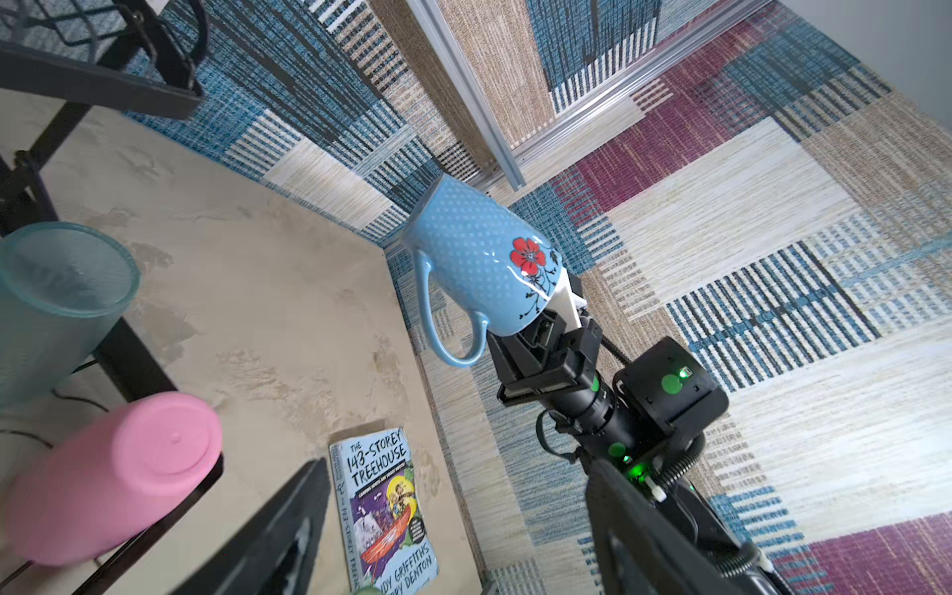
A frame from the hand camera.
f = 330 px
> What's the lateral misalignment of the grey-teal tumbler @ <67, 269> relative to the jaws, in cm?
22.4 centimeters left
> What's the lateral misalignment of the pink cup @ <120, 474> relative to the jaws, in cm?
18.7 centimeters left
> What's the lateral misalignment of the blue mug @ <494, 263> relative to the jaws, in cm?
2.3 centimeters right
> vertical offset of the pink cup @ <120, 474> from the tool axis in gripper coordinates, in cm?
8.1 centimeters down
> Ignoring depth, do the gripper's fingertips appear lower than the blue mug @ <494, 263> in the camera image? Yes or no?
Yes
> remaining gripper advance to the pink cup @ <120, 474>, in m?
Around 0.058 meters
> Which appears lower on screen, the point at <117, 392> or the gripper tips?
The gripper tips
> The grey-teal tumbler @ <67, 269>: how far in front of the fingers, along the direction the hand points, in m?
Around 0.111 meters
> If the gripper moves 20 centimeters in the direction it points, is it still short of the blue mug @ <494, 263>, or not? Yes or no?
No
